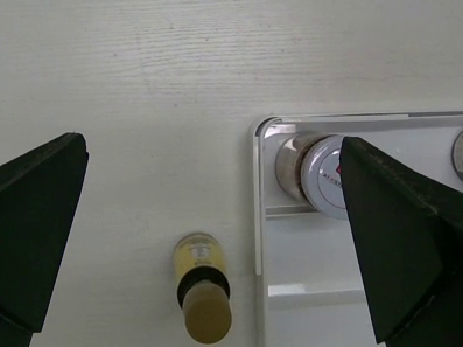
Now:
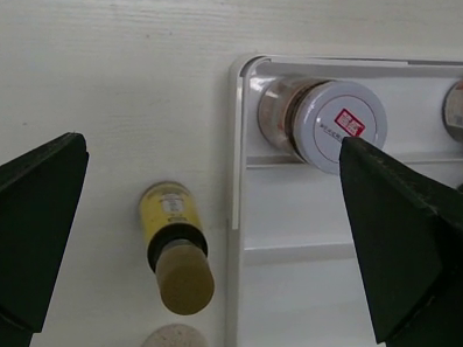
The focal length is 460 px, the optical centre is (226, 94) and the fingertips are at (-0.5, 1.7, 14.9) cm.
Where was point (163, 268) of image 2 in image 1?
[188, 303]
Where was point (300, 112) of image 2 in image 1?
[305, 164]
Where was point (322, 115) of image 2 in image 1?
[324, 165]
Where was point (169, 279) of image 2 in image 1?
[192, 311]
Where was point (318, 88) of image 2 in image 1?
[321, 142]
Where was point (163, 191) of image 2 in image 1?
[193, 240]
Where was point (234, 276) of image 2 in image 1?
[261, 320]
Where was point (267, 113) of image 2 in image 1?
[283, 168]
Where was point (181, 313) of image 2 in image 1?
[204, 342]
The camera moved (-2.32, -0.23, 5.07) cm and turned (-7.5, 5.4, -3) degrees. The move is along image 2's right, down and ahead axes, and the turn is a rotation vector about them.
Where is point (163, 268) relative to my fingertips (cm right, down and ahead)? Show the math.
Match in image 1: (188, 303)
Lens distortion: small
Without the rotation = (188, 303) rotated by (7.5, -5.4, 3) degrees = (138, 233)
Disparity in y = 233 - 268 = -35 px
Pixels from centre = 233 - 94 = 139 px
Depth = (focal length * move down - pixels from centre * move ahead) / disparity = (460 * (-0.23) - 139 * 5.07) / (-35) = (-105.8 - 704.73) / (-35) = -810.53 / (-35) = 23.2 cm
Right of the camera = (x - centre x) * depth / focal length = (163 - 226) * 23.2 / 460 = -3.2 cm
Down from the camera = (y - centre y) * depth / focal length = (268 - 94) * 23.2 / 460 = 8.8 cm
Offset = (right, down, depth) - fingertips = (-3.2, 8.8, 23.2) - (-0.5, 1.7, 14.9) = (-2.7, 7.1, 8.3) cm
Is that point where the fingertips would close? no
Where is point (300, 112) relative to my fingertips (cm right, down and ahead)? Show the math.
Match in image 1: (305, 164)
Lens distortion: small
Without the rotation = (305, 164) rotated by (7.5, -5.4, 3) degrees = (258, 106)
Disparity in x = 258 - 300 = -42 px
Pixels from centre = 258 - 226 = 32 px
Depth = (focal length * move right - pixels from centre * move ahead) / disparity = (460 * (-2.32) - 32 * 5.07) / (-42) = (-1067.2 - 162.24) / (-42) = -1229.44 / (-42) = 29.3 cm
Right of the camera = (x - centre x) * depth / focal length = (300 - 226) * 29.3 / 460 = 4.7 cm
Down from the camera = (y - centre y) * depth / focal length = (112 - 94) * 29.3 / 460 = 1.1 cm
Offset = (right, down, depth) - fingertips = (4.7, 1.1, 29.3) - (-0.5, 1.7, 14.9) = (5.2, -0.6, 14.4) cm
Is that point where the fingertips would close? no
